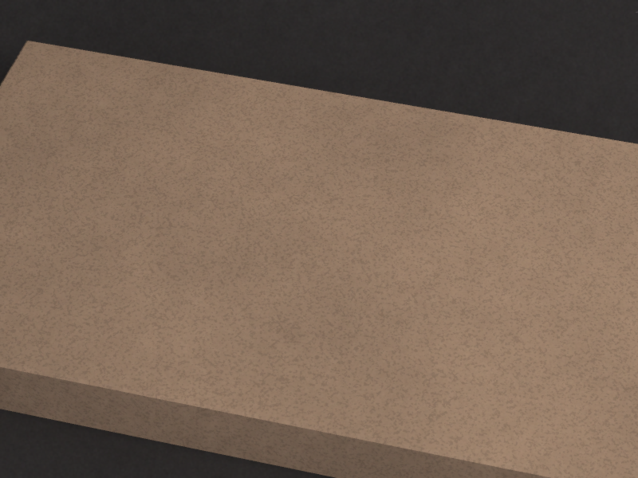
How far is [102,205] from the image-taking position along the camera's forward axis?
486mm

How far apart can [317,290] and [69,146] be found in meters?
0.098

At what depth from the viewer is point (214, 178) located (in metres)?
0.496

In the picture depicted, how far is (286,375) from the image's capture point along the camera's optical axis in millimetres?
440

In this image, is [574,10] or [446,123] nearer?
[446,123]

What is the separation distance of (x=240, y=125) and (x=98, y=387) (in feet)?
0.374

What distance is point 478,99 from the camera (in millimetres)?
558

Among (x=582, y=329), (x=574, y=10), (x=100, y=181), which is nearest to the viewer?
(x=582, y=329)

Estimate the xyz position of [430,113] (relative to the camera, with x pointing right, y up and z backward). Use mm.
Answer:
(36, 40, -521)

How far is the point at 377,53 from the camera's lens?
57.5 cm

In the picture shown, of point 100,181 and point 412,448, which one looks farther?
point 100,181

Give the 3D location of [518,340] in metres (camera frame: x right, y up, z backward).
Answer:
(0.056, -0.028, -0.451)

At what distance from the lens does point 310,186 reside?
49.5 centimetres

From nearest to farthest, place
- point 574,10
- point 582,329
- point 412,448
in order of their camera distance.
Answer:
point 412,448 < point 582,329 < point 574,10

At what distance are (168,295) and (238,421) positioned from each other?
0.048 metres

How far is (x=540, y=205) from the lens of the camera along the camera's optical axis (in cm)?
49.1

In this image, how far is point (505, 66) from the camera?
1.876ft

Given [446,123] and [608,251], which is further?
[446,123]

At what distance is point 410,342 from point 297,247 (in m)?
0.049

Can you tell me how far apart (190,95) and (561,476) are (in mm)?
184

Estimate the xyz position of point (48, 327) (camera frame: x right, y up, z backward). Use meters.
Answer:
(-0.075, -0.025, -0.451)

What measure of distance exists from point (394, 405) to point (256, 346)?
4.3cm

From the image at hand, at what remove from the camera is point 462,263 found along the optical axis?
473mm
